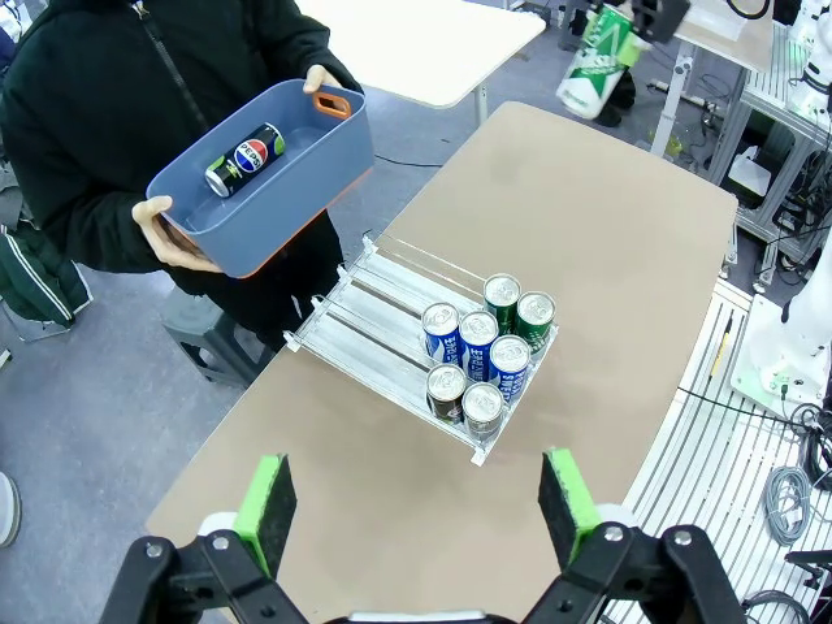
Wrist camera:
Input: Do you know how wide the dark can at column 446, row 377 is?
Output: Around 45 mm.
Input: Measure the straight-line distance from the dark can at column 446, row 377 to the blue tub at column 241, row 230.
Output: Around 314 mm.
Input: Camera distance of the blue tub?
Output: Around 528 mm.
